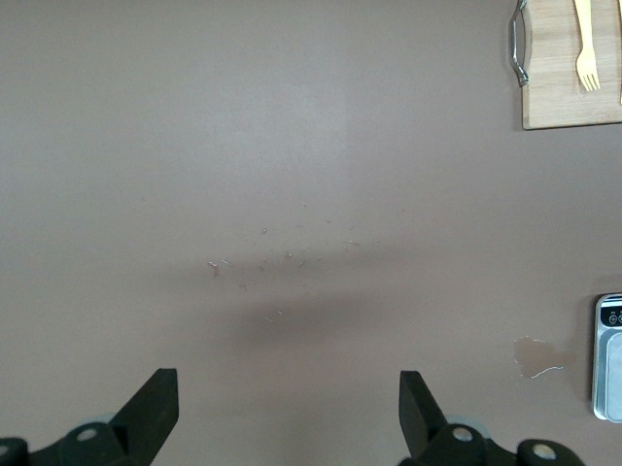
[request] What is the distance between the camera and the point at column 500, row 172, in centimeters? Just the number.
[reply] 54.2
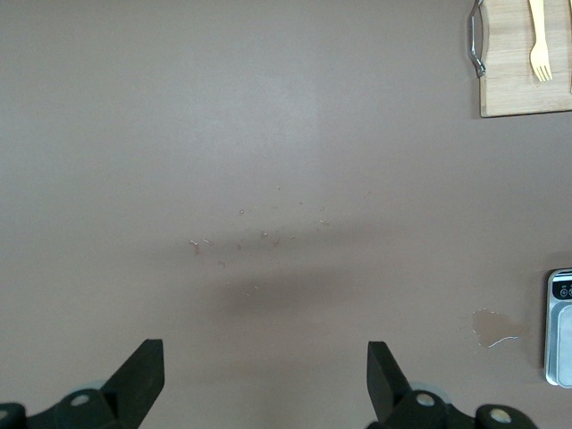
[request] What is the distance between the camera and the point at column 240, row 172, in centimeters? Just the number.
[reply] 52.5
